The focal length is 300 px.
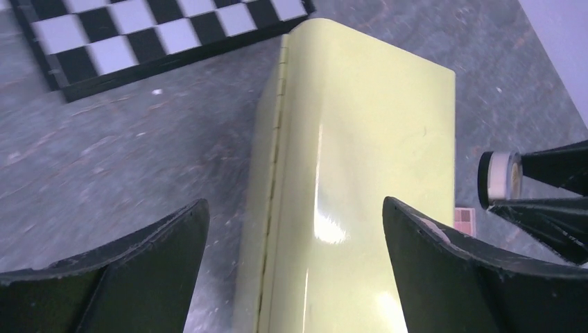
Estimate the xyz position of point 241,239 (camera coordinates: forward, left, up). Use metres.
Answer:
(0.365, 0.070, -0.088)

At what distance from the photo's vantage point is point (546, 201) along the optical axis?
0.836ft

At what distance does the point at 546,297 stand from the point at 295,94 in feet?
0.591

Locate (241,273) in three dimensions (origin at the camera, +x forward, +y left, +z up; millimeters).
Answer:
(337, 64, -120)

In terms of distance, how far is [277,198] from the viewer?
0.202 m

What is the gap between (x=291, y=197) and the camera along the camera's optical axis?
0.196 m

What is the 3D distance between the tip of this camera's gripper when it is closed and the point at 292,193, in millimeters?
48

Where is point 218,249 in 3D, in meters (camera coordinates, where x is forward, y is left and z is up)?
(0.356, 0.096, -0.098)

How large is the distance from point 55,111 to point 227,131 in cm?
18.6

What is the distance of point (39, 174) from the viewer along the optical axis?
0.317 m

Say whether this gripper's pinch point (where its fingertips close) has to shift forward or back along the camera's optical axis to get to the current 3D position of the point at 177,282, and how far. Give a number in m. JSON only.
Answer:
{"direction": "back", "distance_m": 0.040}

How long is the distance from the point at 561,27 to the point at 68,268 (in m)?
0.767

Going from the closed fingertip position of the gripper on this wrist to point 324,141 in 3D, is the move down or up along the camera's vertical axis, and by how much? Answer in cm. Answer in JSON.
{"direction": "up", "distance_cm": 3.7}

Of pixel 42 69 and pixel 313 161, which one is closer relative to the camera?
pixel 313 161

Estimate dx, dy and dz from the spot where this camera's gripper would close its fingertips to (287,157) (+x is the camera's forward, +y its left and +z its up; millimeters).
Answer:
(53, 6, 25)

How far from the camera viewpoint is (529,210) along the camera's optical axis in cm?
26.3

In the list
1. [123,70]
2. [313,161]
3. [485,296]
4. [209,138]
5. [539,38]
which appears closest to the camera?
[485,296]

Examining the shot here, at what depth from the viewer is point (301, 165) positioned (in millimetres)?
201

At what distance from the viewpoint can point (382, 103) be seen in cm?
21.9

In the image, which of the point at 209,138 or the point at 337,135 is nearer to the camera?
the point at 337,135

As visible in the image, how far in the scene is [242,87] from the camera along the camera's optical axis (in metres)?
0.388

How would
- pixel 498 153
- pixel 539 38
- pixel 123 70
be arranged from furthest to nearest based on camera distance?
pixel 539 38 → pixel 123 70 → pixel 498 153

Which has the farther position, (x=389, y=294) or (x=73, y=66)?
(x=73, y=66)

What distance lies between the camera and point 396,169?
0.718 feet

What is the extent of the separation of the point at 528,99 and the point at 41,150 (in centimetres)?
72.2

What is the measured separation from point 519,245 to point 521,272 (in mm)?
533

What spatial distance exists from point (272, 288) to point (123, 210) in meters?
0.233
